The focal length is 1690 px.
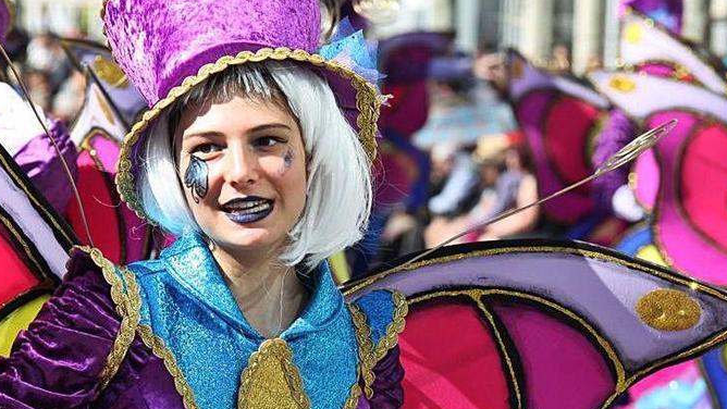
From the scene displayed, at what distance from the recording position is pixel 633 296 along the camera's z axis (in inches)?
97.6

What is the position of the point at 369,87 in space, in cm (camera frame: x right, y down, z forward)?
(1, -15, 216)

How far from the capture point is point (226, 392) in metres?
2.07

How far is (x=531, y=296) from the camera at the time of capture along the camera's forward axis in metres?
2.53

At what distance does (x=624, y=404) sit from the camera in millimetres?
5946

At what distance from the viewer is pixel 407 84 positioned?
8.34 m

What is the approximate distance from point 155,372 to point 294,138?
336mm

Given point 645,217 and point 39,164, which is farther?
point 645,217

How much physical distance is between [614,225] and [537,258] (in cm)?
455

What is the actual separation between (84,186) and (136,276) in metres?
1.18

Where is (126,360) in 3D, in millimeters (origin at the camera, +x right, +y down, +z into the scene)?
(-279, 184, 1998)

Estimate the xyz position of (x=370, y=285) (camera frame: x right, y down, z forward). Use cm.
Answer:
(1, 12, 244)

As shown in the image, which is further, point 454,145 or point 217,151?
point 454,145

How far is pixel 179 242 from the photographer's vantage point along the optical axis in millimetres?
2117

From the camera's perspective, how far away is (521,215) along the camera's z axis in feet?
24.9

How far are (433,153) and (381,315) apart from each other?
8.60 m

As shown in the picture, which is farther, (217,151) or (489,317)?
(489,317)

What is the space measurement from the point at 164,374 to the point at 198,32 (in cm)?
41

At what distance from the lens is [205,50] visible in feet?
6.63

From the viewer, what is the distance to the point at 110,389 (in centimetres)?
199

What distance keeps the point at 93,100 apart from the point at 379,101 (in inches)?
61.9

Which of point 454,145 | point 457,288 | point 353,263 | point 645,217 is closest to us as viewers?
point 457,288

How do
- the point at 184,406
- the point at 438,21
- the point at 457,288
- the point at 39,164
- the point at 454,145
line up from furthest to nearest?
the point at 438,21 → the point at 454,145 → the point at 39,164 → the point at 457,288 → the point at 184,406
